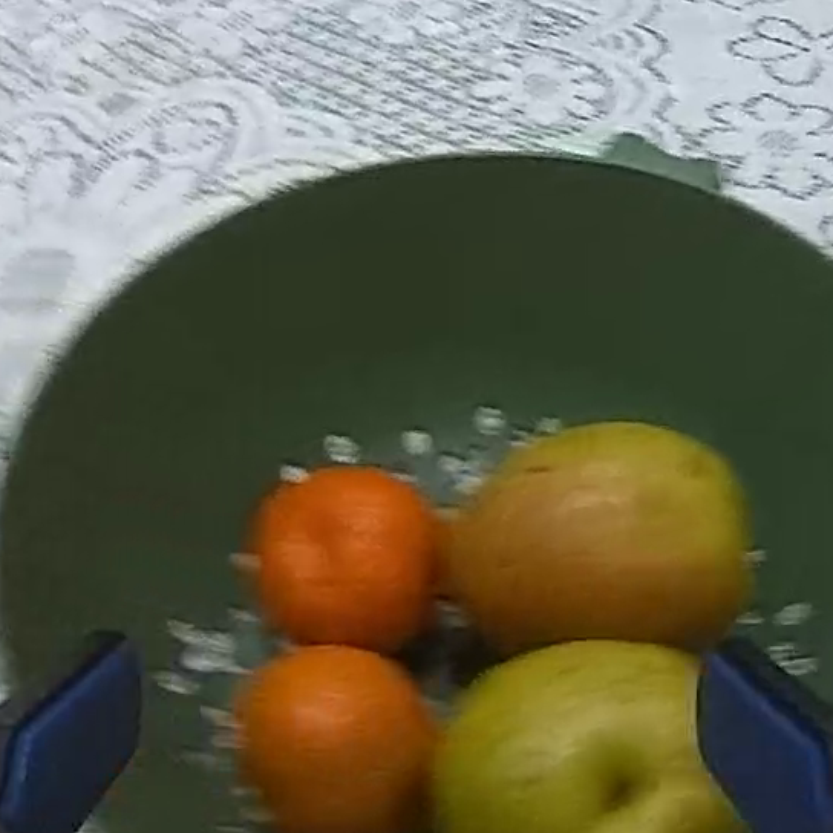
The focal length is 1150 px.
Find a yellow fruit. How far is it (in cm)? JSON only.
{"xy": [605, 530], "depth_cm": 23.3}
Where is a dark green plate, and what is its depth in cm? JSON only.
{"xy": [409, 316], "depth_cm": 29.8}
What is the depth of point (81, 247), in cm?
39.5
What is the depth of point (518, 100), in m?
0.443
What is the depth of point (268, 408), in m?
0.294
